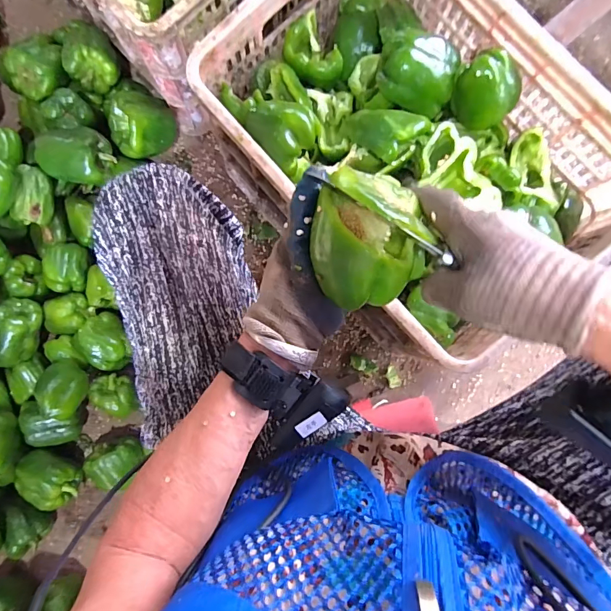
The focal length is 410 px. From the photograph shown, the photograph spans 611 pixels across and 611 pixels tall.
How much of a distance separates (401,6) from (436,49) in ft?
0.350

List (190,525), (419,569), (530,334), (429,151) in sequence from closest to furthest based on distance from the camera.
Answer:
(419,569) → (530,334) → (190,525) → (429,151)

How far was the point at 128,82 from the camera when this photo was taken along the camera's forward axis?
0.738 metres

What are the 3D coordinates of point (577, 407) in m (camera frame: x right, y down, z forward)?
(0.163, 0.063, 0.265)

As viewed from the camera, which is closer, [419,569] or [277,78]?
[419,569]

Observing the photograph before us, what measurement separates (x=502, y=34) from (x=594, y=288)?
1.501ft

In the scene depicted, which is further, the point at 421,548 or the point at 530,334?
the point at 530,334

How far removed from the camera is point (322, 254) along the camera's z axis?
0.967ft

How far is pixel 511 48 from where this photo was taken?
554 millimetres

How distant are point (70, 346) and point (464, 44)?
78.4cm

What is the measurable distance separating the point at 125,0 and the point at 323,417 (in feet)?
2.248

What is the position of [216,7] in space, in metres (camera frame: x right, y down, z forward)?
(-0.131, -0.420, 0.586)

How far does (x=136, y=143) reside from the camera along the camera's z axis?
0.690 meters

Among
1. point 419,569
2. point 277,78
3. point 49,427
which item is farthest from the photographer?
point 49,427

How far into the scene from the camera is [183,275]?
36.4cm

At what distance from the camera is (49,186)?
2.184 ft

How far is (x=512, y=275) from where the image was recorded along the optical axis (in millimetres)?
254

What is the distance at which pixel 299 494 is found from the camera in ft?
1.007

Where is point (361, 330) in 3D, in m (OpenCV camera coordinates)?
(0.098, 0.049, 0.772)

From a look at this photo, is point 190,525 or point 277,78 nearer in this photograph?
point 190,525

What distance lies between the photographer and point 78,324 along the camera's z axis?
0.691 meters

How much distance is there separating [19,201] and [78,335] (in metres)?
0.245

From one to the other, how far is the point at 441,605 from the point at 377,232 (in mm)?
217
